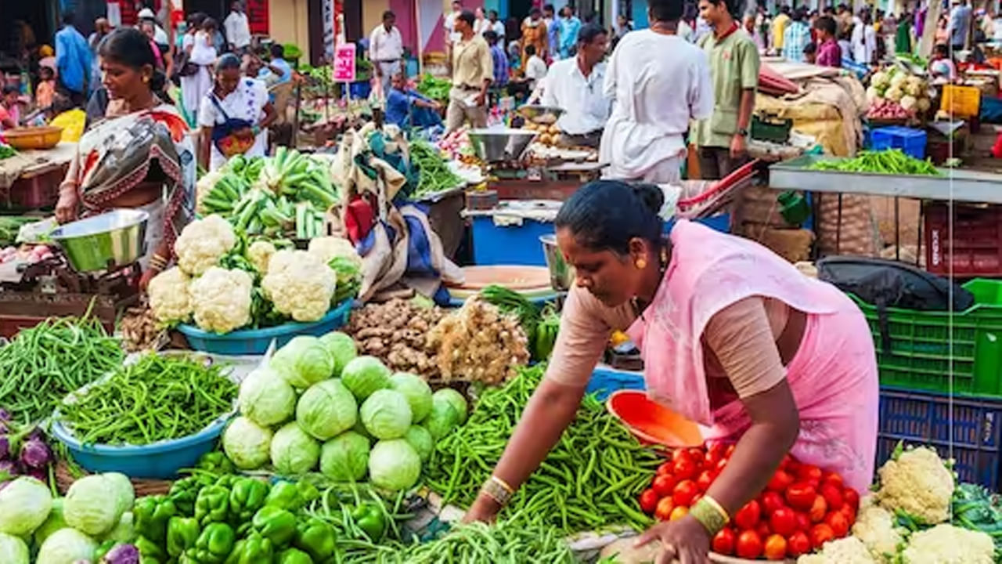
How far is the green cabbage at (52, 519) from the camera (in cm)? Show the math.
Opposite edges: (63, 498), (35, 546)
Real span ≈ 15.8 cm
Span in pixels = √((63 - 35)² + (546 - 498)²) = 56 px
Focal length ≈ 1020 px
Depth = focal length × real span / span in pixels = 1020 × 15.8 / 56 = 287.8 cm
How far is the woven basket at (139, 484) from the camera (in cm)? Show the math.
Opposite edges: (54, 470), (167, 492)
Real span ≈ 34.6 cm
Span in pixels = √((167 - 54)² + (492 - 470)²) = 115 px
Depth = focal length × real span / span in pixels = 1020 × 34.6 / 115 = 306.9 cm
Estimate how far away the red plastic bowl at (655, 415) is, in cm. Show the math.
Opposite edges: (611, 394), (696, 446)
Real span ≈ 32.1 cm
Span in pixels = √((696 - 611)² + (446 - 394)²) = 100 px
Depth = focal length × real span / span in pixels = 1020 × 32.1 / 100 = 327.4 cm
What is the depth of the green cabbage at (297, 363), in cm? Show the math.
Opposite edges: (285, 378), (326, 347)
Real span ≈ 16.2 cm
Span in pixels = √((326 - 285)² + (378 - 347)²) = 51 px
Depth = focal length × real span / span in pixels = 1020 × 16.2 / 51 = 324.0 cm
